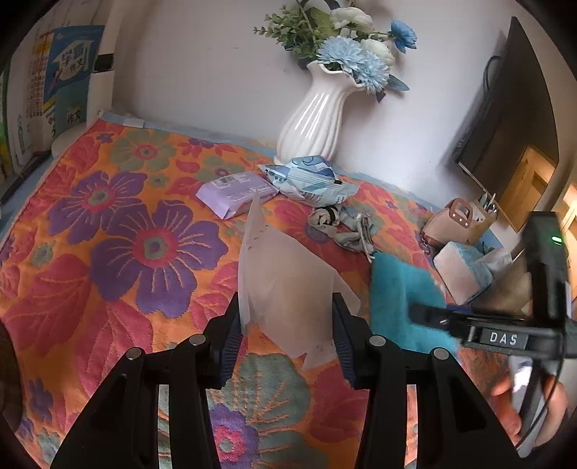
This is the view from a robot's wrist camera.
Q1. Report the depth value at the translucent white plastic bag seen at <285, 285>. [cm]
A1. 10.2

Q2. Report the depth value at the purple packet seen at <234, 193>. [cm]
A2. 20.6

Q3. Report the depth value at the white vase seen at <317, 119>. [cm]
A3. 26.2

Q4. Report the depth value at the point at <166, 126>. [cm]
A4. 29.1

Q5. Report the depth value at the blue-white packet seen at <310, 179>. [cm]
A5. 20.9

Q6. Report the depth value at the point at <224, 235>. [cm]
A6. 19.0

